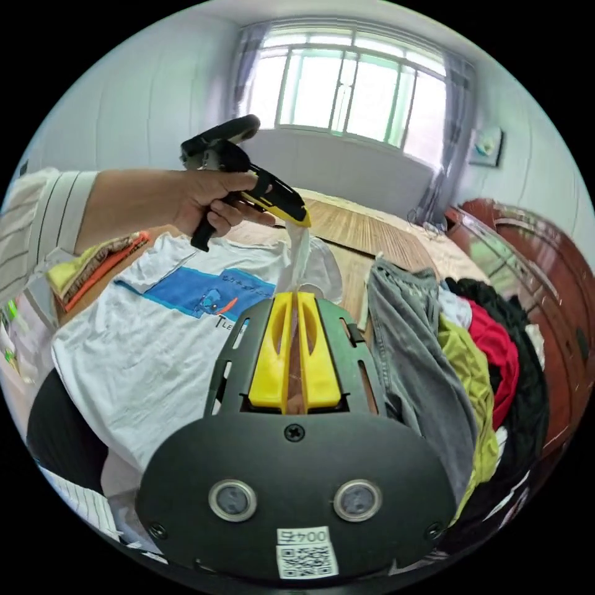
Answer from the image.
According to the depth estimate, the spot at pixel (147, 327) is 27.1 cm from the camera.
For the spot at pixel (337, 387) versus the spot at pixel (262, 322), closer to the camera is the spot at pixel (337, 387).
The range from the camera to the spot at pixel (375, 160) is 149.2 cm.
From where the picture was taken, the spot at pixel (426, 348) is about 25.0 cm away.
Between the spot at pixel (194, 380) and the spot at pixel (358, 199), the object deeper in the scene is the spot at pixel (358, 199).
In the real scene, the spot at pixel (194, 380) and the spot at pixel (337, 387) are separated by 27.3 cm, point to point.
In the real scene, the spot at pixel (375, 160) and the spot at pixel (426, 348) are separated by 221.7 cm, point to point.
